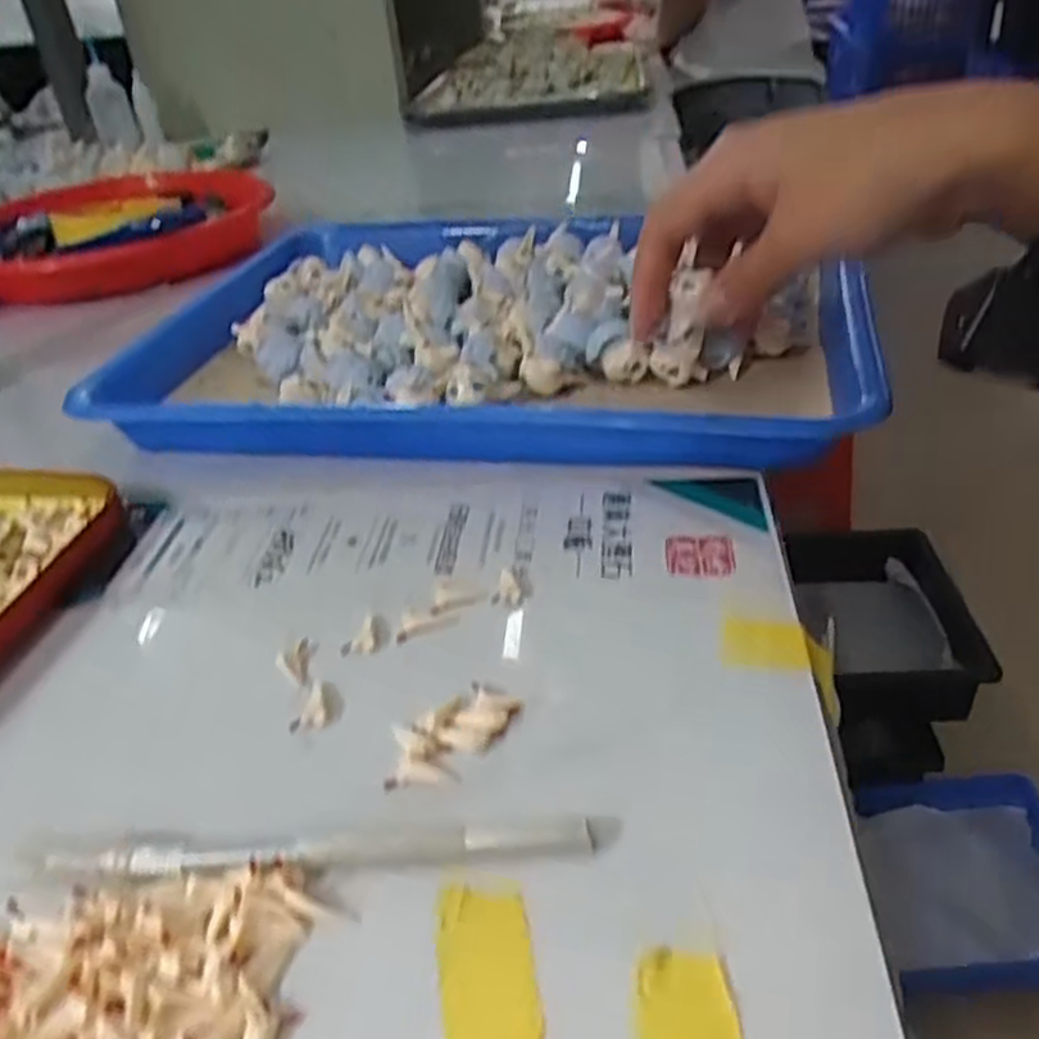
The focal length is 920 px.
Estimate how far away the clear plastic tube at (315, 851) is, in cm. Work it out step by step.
Edges: (40, 862), (594, 834)
True size ≈ 13.2 cm
Apparent size = sqrt((594 - 40)^2 + (862 - 834)^2) = 555 px
Distance = focal length * true size / apparent size = 920 * 13.2 / 555 = 21.9 cm
